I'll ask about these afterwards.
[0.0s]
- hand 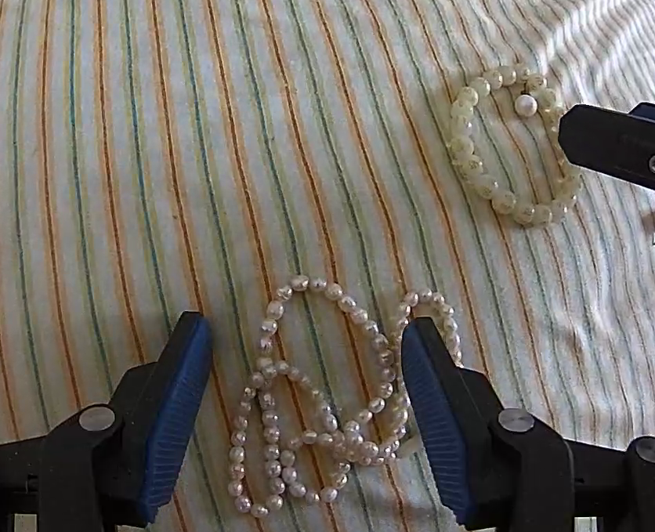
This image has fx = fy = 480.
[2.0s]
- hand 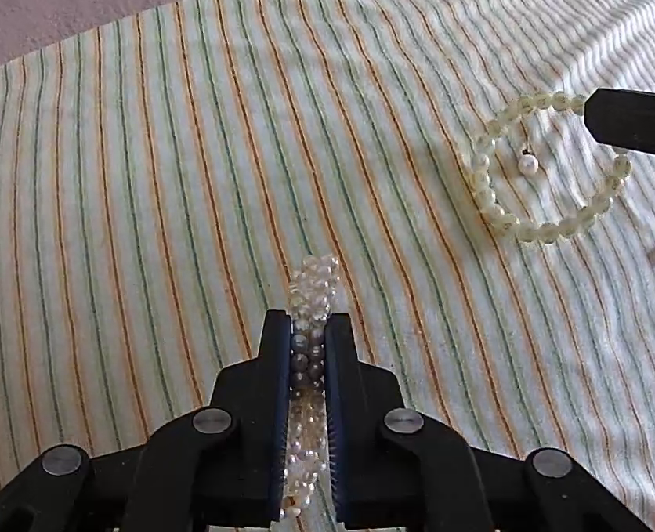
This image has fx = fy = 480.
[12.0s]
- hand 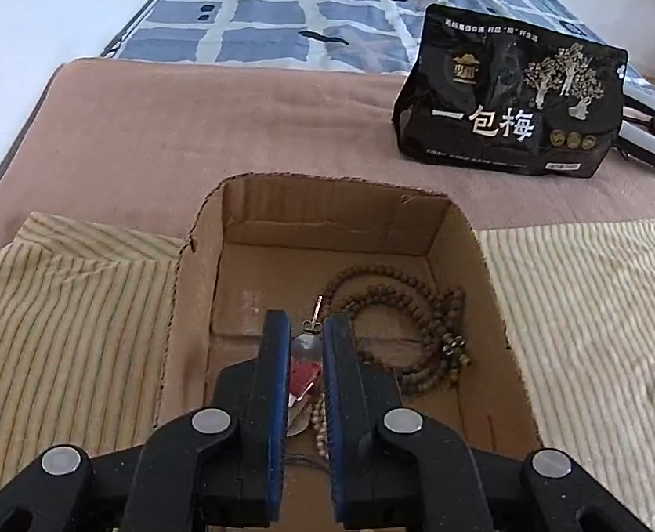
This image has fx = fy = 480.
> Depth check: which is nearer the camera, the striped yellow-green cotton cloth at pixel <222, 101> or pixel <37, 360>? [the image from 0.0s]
Pixel <37, 360>.
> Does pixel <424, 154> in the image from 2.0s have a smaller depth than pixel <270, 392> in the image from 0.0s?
No.
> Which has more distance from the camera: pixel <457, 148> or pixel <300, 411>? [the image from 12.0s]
Pixel <457, 148>.
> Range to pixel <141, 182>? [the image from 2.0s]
Around 6.5 inches.
